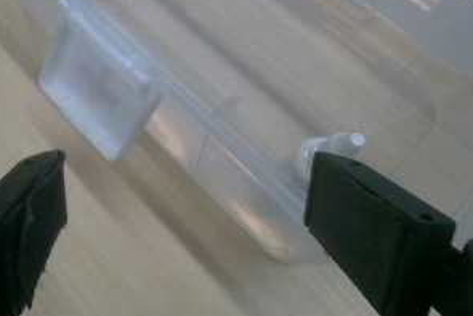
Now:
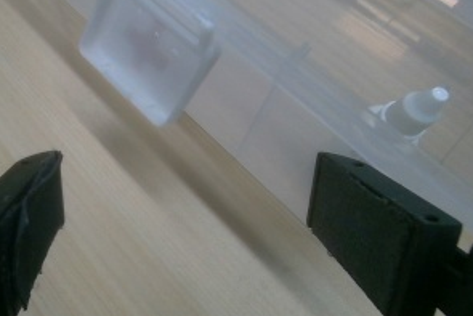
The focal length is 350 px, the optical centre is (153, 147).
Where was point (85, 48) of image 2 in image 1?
[45, 83]
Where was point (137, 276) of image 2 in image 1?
[97, 291]
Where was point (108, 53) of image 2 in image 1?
[65, 89]
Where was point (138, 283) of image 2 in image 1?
[99, 297]
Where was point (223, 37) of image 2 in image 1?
[161, 87]
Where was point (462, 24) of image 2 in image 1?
[418, 43]
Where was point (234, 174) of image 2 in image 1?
[191, 193]
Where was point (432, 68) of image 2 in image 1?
[386, 87]
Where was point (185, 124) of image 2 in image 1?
[147, 145]
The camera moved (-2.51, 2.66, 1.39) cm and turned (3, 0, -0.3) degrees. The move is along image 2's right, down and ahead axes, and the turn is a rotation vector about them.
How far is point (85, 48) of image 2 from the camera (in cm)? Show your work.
Match in image 1: (45, 83)
Lens distortion: small
Corrected for the turn = (45, 83) rotated by (-3, 0, 0.3) degrees = (46, 101)
Parallax in y = 101 − 48 = 53 px
Pixels from centre = 101 − 147 = -46 px
Depth = (focal length × move down − pixels from centre × move ahead) ÷ parallax = (350 × 2.66 − (-46) × 1.39) ÷ 53 = (931 − (-63.94)) ÷ 53 = 994.94 ÷ 53 = 18.8 cm
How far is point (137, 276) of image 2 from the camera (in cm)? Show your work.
Match in image 1: (97, 291)
Lens distortion: small
Corrected for the turn = (97, 291) rotated by (-3, 0, 0.3) degrees = (95, 313)
Parallax in x = 95 − 137 = -42 px
Pixels from centre = 95 − 153 = -58 px
Depth = (focal length × move right − pixels from centre × move ahead) ÷ parallax = (350 × (-2.51) − (-58) × 1.39) ÷ (-42) = (-878.5 − (-80.62)) ÷ (-42) = -797.88 ÷ (-42) = 19.0 cm
